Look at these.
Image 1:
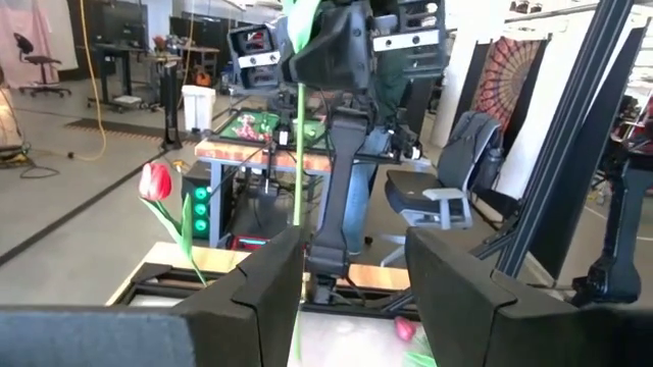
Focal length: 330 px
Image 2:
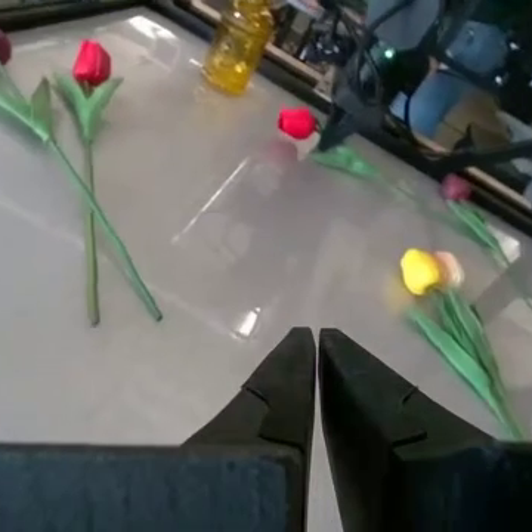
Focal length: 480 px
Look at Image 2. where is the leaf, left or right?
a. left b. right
a. left

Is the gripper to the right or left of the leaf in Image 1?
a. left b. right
b. right

